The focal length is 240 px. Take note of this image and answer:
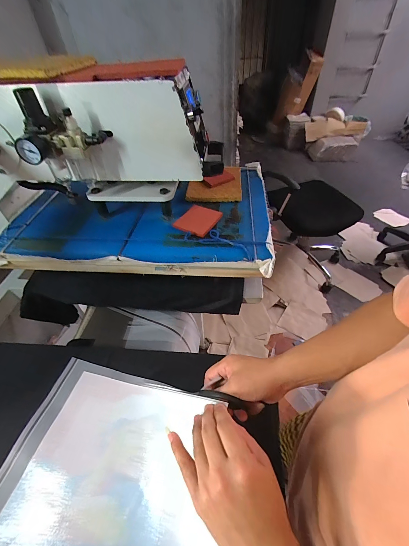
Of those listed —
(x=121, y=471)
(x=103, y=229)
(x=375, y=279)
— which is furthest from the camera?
(x=375, y=279)

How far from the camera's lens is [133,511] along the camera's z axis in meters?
0.31

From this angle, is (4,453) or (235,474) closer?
(235,474)

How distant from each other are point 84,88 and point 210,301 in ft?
1.51

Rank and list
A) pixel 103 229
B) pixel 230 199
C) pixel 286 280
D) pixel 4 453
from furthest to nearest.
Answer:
pixel 286 280, pixel 230 199, pixel 103 229, pixel 4 453

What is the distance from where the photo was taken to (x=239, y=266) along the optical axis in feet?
1.54

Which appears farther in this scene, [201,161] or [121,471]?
[201,161]

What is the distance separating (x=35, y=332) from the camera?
104.4 centimetres

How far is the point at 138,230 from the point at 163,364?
0.918 ft

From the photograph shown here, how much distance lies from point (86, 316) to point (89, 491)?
1.320ft

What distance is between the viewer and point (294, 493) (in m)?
0.40

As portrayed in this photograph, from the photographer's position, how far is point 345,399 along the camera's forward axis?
0.31 m

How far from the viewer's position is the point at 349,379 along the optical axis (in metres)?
0.31

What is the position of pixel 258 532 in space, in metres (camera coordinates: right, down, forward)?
(0.047, 0.226, 0.213)

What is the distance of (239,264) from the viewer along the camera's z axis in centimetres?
46.6

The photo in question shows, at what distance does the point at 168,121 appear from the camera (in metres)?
0.41

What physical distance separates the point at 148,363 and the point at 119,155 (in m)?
0.39

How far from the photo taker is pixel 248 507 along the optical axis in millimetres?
215

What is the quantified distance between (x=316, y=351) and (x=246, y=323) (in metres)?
1.16

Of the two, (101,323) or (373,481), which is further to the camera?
(101,323)

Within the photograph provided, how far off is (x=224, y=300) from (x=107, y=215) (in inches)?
13.16

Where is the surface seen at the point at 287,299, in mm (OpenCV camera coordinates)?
(549, 176, 1621)

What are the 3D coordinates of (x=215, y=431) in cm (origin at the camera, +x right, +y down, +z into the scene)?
(1.1, 17.0, 26.2)
